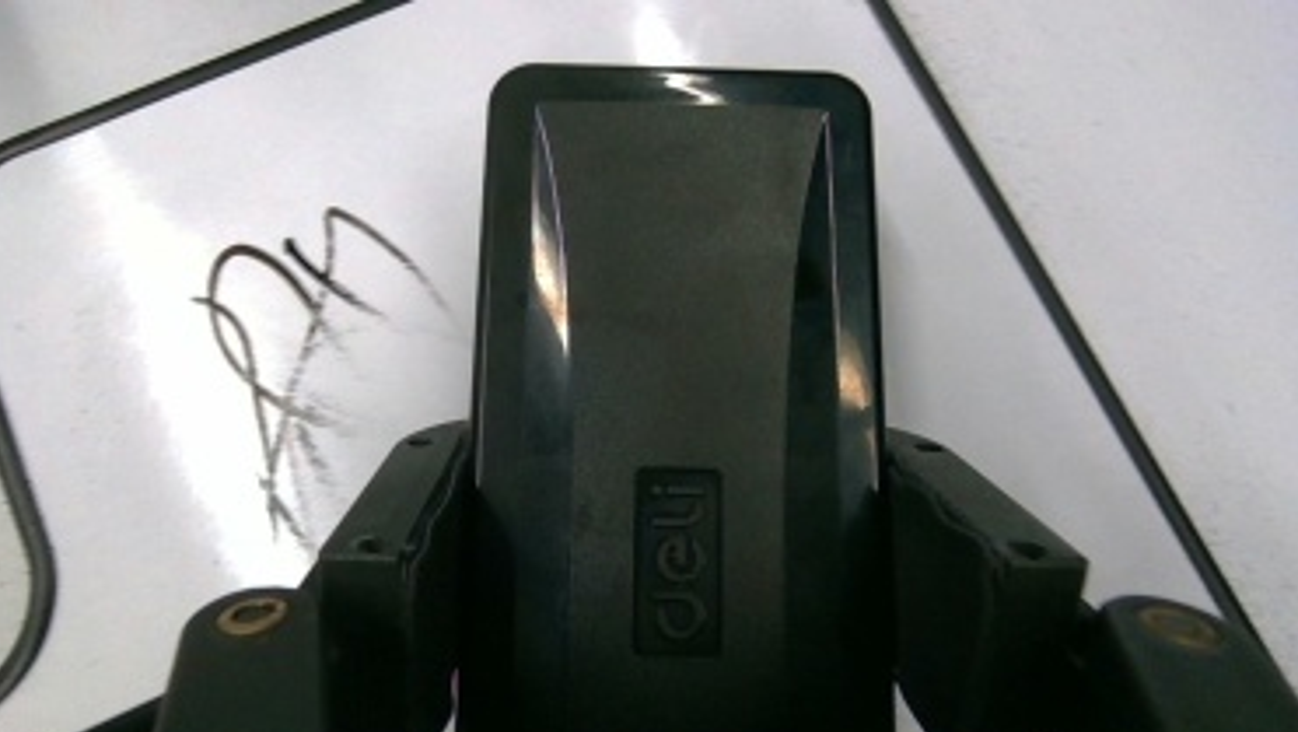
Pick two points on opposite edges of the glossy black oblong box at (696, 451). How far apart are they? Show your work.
Actual size ~ 4.2 cm
Opposite edges: (477, 451), (879, 451)
Size in the image = 879 - 477 = 402 px
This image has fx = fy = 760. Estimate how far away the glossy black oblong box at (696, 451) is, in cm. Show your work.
Distance = focal length * actual size / size in the image = 760 * 4.2 / 402 = 7.9 cm
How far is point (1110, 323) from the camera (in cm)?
12.6
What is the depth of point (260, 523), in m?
0.114
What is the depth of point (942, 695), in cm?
6.8
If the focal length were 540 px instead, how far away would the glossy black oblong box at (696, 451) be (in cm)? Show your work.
Distance = focal length * actual size / size in the image = 540 * 4.2 / 402 = 5.6 cm
